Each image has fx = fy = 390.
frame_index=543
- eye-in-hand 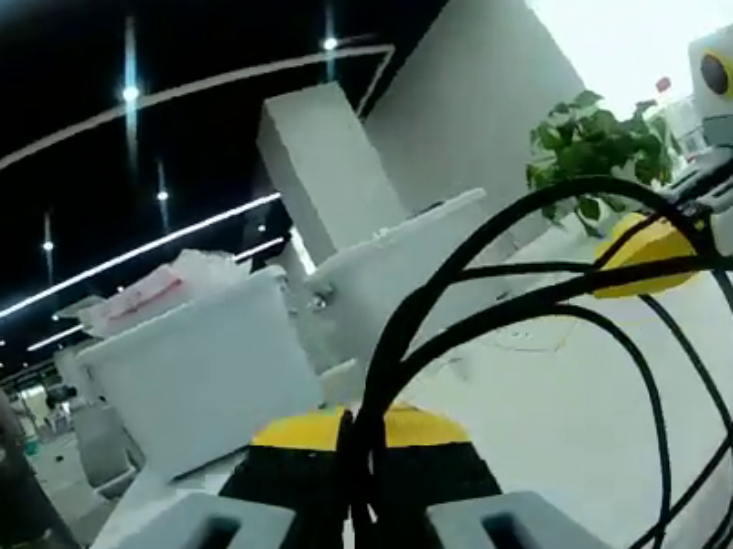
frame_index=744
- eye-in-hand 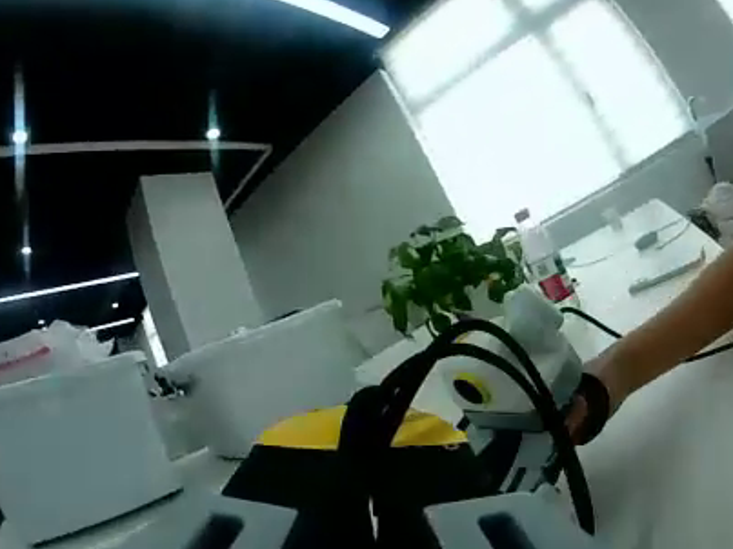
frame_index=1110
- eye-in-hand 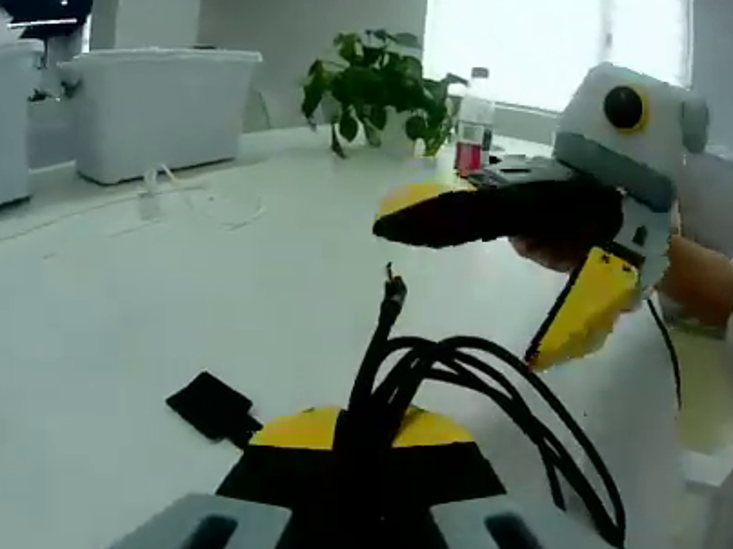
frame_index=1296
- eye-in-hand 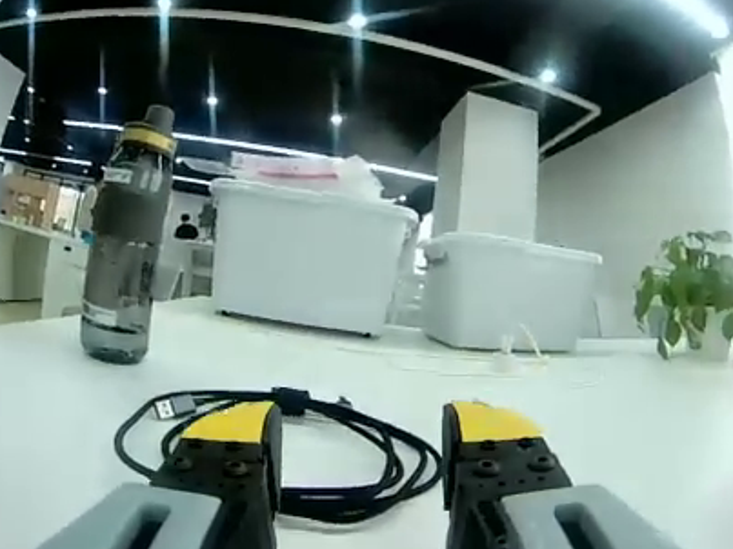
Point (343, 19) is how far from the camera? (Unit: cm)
259.1 cm.

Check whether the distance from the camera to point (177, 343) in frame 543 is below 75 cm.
Yes.

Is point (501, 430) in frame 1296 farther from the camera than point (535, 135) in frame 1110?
No.

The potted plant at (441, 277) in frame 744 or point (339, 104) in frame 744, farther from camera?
Point (339, 104) in frame 744.

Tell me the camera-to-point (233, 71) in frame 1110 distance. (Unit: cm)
67.1 cm.

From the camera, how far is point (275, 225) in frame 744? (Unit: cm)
403.2 cm.

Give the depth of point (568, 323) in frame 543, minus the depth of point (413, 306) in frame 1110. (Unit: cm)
15.5 cm.

